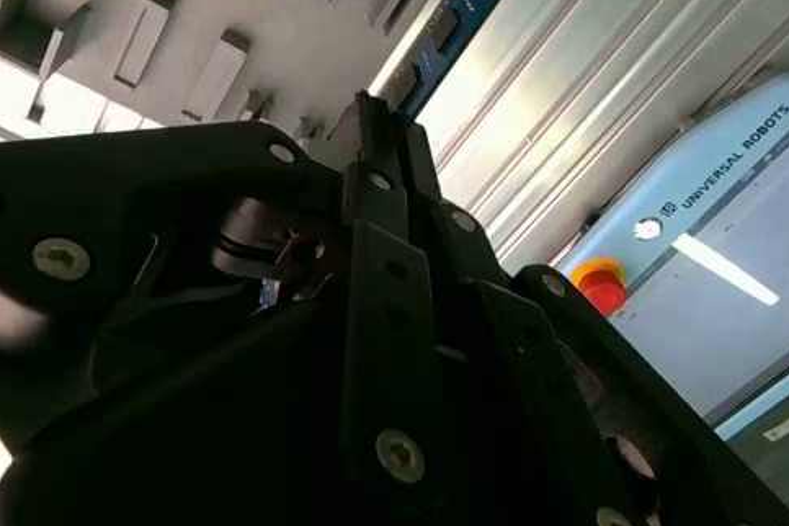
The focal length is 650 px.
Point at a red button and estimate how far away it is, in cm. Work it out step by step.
Position in the image: (601, 286)
Endpoints: (588, 272), (621, 306)
Size in pixels = √((621 − 588)² + (306 − 272)²) = 47 px
Physical size ≈ 3.0 cm
Distance = focal length × physical size / size in pixels = 650 × 3.0 / 47 = 41.5 cm
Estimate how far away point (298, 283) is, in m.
0.113
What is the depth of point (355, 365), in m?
0.076
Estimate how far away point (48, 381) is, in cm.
7.3
